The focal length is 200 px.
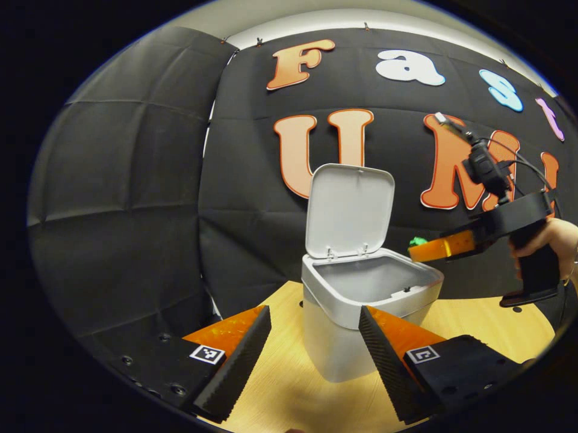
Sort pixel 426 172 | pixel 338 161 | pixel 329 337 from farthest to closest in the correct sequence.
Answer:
pixel 338 161
pixel 426 172
pixel 329 337

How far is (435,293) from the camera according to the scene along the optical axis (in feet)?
0.724

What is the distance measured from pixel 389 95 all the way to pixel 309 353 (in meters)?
0.861

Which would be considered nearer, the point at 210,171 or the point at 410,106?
the point at 410,106

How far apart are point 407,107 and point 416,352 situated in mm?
635

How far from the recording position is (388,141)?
0.457 m

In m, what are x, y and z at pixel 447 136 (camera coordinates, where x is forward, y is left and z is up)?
(0.358, -0.433, 0.264)

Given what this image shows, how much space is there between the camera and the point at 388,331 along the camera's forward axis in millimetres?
87

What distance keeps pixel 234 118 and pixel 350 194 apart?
0.604 metres

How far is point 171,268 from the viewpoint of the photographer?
0.595 m

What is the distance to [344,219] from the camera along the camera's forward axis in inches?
14.88

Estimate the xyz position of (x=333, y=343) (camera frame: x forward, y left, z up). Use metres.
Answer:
(0.232, -0.061, -0.225)

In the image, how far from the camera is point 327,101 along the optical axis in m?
0.526

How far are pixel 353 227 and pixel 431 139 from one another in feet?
1.241

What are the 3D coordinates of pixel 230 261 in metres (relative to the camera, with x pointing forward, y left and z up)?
(0.758, 0.248, -0.208)

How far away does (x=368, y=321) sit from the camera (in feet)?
0.348

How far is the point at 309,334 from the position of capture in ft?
1.154

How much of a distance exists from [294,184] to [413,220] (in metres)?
0.397

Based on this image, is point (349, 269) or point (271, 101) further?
point (271, 101)

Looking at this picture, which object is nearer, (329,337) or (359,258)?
(329,337)

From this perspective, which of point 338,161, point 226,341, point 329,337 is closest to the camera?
point 226,341

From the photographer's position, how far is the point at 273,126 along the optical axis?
2.071 ft

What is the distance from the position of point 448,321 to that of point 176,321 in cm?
98.4
